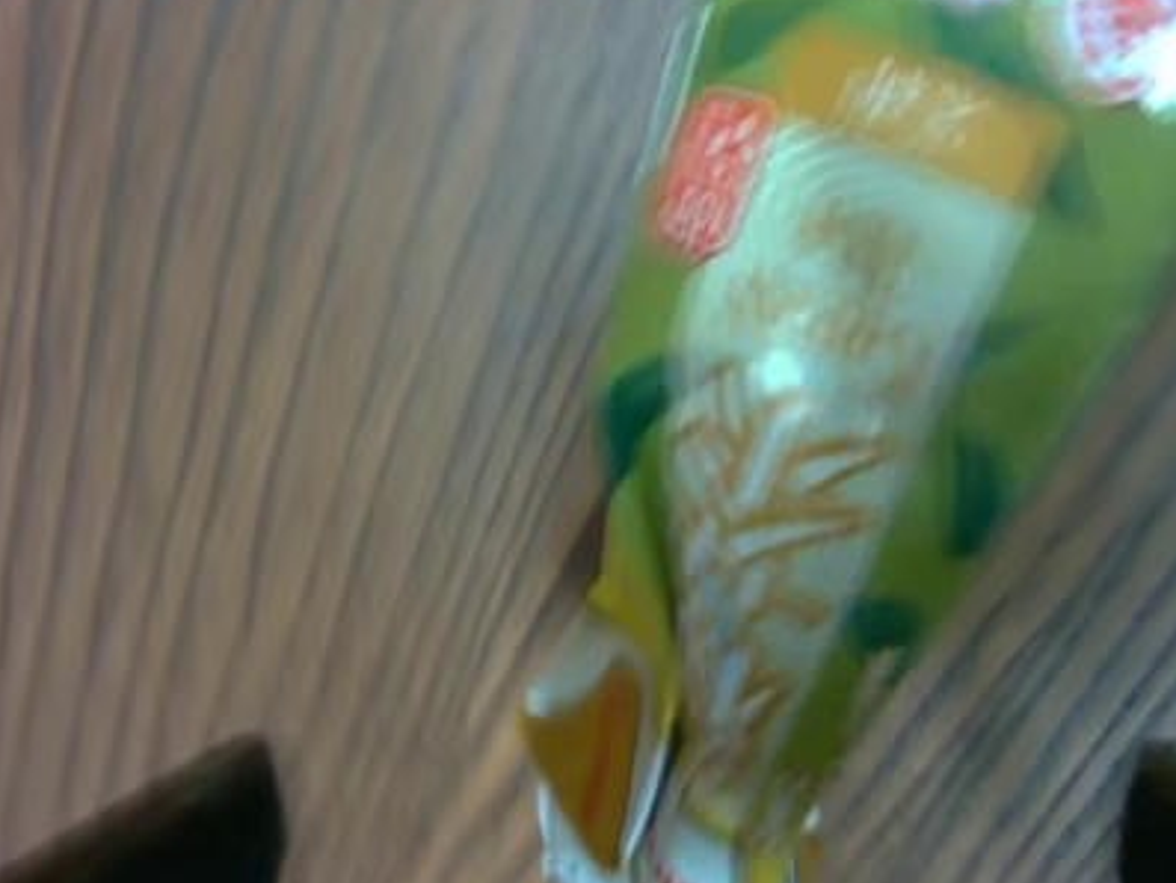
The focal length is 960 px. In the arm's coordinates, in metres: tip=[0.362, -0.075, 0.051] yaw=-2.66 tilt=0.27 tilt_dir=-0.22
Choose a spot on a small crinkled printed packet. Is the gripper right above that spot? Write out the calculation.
Small crinkled printed packet: pixel (973, 84)
Where the gripper would land: (708, 752)
Offset right in the picture ≈ 0.022 m
Offset up in the picture ≈ 0.066 m
Picture right, in the arm's axes = (cos(yaw), sin(yaw)) = (cos(-2.66), sin(-2.66)) = (-0.886, -0.463)
Picture up, in the arm's axes = (-sin(yaw), cos(yaw)) = (0.463, -0.886)
Move = offset right × picture right + offset up × picture up = 0.022 × (-0.886, -0.463) + 0.066 × (0.463, -0.886) = (0.011, -0.069) m
Target = tip + move = (0.362, -0.075) + (0.011, -0.069) = (0.373, -0.144) m
Length of the move = √(0.011² + (-0.069)²) = 0.070 m
Lined up (within 0.02 m)? 0.070 ≥ 0.02, so no
